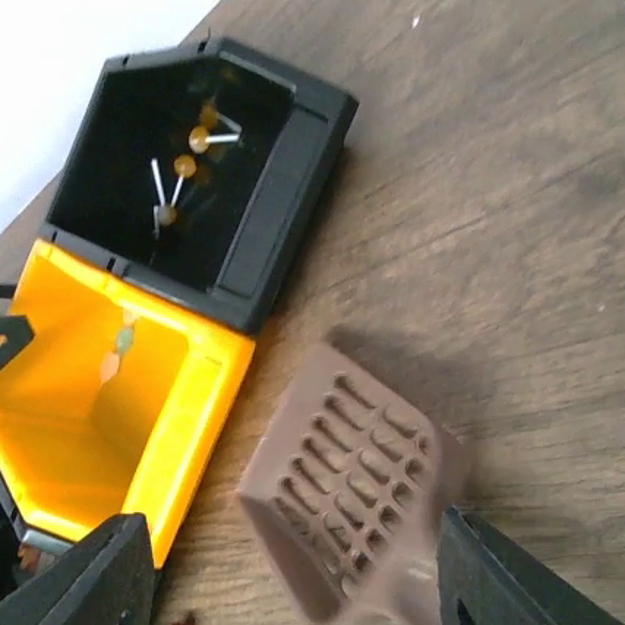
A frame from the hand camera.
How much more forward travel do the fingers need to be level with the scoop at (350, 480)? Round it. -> About 11 cm.
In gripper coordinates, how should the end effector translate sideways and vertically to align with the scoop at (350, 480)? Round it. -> 2 cm right; 7 cm down.
